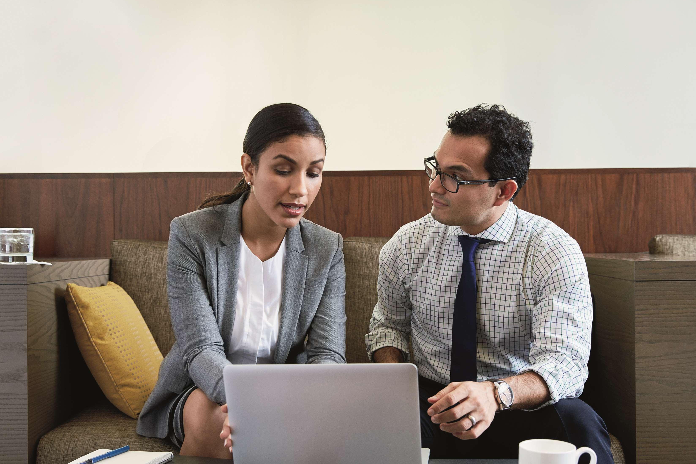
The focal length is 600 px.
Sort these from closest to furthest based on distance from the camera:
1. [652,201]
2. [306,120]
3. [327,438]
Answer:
1. [327,438]
2. [306,120]
3. [652,201]

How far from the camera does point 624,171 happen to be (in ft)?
7.41

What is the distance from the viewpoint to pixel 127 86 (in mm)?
2461

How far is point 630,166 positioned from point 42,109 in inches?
92.3

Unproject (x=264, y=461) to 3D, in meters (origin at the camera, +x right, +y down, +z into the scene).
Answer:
(-0.14, 0.38, 0.99)

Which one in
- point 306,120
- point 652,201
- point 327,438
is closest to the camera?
point 327,438

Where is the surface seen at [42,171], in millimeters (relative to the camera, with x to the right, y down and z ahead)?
(-1239, -245, 2472)

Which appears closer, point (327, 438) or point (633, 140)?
point (327, 438)

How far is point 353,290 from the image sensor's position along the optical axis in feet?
6.84

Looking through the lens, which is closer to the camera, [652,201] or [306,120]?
[306,120]

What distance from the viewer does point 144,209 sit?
7.86ft

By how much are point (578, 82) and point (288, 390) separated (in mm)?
1885

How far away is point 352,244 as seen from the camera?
83.9 inches

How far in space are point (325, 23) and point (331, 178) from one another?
0.63m

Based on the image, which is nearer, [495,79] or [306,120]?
[306,120]

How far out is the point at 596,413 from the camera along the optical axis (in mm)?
1422

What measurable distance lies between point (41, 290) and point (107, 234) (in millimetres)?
748

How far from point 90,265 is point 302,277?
0.86 meters

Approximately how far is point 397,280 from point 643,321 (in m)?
0.65

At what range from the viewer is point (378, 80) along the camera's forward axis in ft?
7.90

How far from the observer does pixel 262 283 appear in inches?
61.4

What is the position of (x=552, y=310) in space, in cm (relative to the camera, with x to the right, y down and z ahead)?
(48, 18, 139)

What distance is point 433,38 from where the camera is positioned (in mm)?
2390
